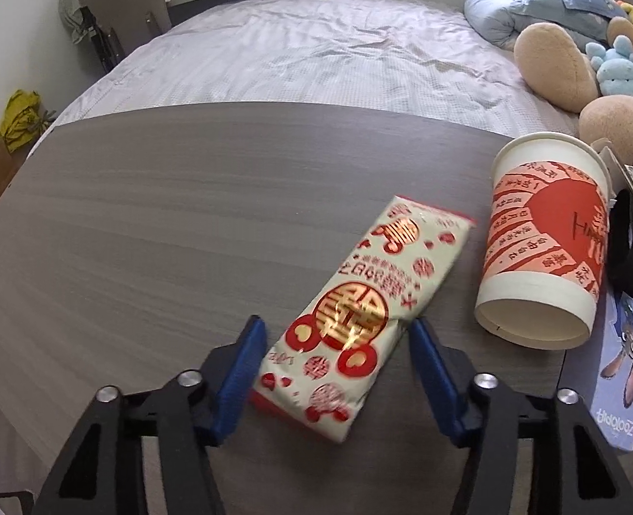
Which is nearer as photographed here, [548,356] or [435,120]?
[548,356]

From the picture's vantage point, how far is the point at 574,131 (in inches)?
15.15

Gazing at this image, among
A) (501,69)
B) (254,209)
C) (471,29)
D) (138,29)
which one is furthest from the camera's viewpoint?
(138,29)

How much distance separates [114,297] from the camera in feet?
0.458

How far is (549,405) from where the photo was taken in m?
0.058

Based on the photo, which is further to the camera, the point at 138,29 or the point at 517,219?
the point at 138,29

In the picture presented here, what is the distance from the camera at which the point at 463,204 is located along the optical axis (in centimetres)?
16.1

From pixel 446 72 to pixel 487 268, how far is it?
56.4cm

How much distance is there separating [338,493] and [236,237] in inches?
5.24

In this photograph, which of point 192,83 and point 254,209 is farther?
point 192,83

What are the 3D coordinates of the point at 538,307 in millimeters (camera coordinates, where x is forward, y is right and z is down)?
(80, 76, 18)

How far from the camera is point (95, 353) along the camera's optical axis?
122 millimetres

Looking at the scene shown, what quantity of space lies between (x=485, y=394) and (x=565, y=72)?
684mm

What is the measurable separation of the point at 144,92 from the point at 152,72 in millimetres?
136

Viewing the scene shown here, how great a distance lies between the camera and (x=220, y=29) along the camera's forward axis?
2.267ft

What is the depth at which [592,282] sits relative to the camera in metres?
0.073

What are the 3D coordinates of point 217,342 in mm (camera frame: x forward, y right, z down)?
(127, -45, 39)

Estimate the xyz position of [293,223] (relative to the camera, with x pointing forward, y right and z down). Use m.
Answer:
(0.159, -0.013, -0.018)

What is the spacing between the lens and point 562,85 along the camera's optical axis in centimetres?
37.8

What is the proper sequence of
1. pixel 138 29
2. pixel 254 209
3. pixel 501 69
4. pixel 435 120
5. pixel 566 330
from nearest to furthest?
pixel 566 330 < pixel 254 209 < pixel 435 120 < pixel 501 69 < pixel 138 29

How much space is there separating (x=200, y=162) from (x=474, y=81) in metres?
0.560

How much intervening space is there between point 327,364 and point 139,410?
6.5 cm

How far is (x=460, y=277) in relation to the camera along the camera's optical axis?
13.7 cm
